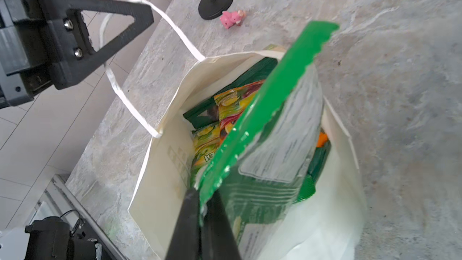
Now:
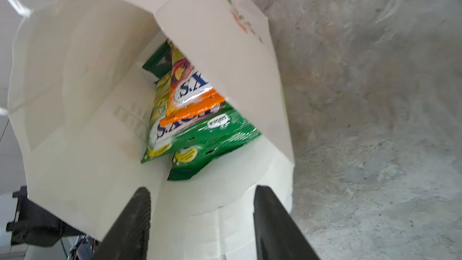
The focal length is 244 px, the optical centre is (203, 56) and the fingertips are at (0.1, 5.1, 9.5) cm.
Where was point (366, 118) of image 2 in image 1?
[400, 212]
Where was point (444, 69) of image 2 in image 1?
out of view
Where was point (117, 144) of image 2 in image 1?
[171, 183]
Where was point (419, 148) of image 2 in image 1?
[449, 249]
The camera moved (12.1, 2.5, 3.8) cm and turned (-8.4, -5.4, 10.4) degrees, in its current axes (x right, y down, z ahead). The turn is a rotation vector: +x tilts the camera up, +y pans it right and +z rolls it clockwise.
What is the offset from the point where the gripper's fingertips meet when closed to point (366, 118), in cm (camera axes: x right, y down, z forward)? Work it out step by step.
Same point in image 1: (400, 212)
Lens distortion: small
With the camera's turn undone = (400, 212) rotated by (8.4, 5.4, -10.4) degrees = (448, 137)
Disparity in x = 448 - 366 = 82 px
Pixels from centre = 448 - 203 = 245 px
Depth = (focal length * move right - pixels from centre * move ahead) / disparity = (244 * 12.1 - 245 * 3.8) / 82 = (2952.4 - 931) / 82 = 2021.4 / 82 = 24.7 cm
Right of the camera ≈ 16.5 cm
Down from the camera ≈ 5.8 cm
From the fingertips = (right, down, depth) - fingertips = (16.5, 5.8, 24.7) - (0.1, 5.1, 9.5) = (16.4, 0.7, 15.2) cm
Is that point where the fingertips would close? no
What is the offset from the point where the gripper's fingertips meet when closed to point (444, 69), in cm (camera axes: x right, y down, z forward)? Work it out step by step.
Same point in image 1: out of view, so can't triangulate
Depth by eye ≈ 21.4 cm
Right of the camera = (x - centre x) * depth / focal length = (444 - 203) * 21.4 / 244 = 21.1 cm
Down from the camera = (y - centre y) * depth / focal length = (69 - 56) * 21.4 / 244 = 1.1 cm
From the fingertips = (right, down, depth) - fingertips = (21.1, 1.1, 21.4) - (0.1, 5.1, 9.5) = (21.0, -4.0, 11.9) cm
Is that point where the fingertips would close? no
